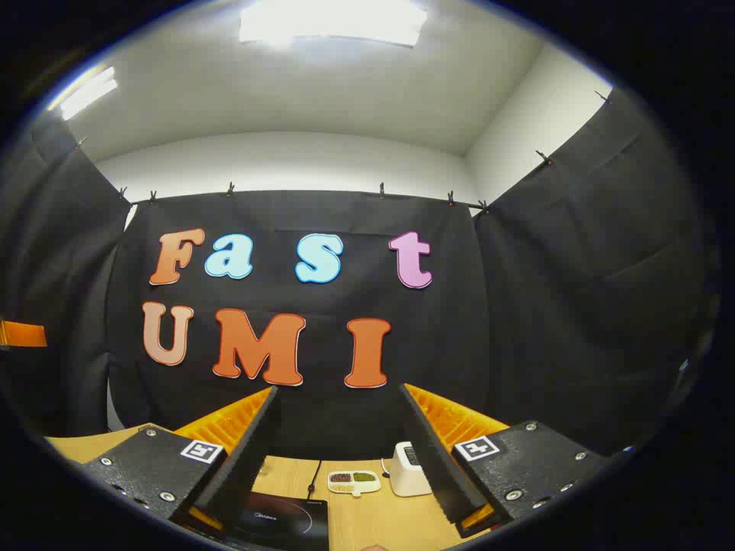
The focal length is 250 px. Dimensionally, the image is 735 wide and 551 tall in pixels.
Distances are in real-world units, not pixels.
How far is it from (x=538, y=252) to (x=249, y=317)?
1.099m

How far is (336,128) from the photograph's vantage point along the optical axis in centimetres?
184.5

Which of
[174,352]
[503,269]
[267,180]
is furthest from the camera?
[267,180]

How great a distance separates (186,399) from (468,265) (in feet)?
4.310

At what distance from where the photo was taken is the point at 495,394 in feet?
2.725

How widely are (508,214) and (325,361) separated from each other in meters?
0.991

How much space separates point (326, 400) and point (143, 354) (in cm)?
81.6

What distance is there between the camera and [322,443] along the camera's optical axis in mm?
698

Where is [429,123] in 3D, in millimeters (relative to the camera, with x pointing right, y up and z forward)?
(588, 1502, 1781)

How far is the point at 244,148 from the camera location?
5.479 feet

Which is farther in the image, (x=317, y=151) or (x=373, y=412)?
(x=317, y=151)

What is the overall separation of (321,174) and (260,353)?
145.9 centimetres

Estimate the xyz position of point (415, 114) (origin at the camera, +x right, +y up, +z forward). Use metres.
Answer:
(0.454, 1.538, 1.691)

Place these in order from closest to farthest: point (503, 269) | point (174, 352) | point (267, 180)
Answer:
1. point (174, 352)
2. point (503, 269)
3. point (267, 180)

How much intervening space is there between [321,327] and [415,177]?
1.578 m

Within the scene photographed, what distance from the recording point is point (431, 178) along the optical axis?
6.146 feet

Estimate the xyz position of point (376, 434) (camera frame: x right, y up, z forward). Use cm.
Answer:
(5.4, -65.1, 75.1)

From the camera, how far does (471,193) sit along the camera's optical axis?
76.04 inches

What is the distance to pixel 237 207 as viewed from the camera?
3.120 ft

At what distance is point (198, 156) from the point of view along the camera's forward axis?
5.182 feet

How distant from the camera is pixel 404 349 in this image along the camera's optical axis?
873 millimetres

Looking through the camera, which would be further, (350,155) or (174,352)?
(350,155)
